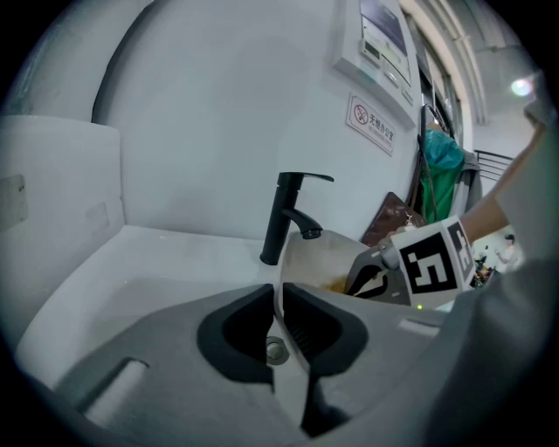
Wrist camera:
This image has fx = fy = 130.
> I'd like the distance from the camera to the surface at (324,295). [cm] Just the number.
8.1
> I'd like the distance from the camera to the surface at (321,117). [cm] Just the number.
27.9
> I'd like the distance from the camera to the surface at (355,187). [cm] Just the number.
37.7
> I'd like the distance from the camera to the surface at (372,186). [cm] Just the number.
39.6
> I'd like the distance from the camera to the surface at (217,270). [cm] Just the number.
21.4
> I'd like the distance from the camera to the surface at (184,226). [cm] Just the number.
27.6
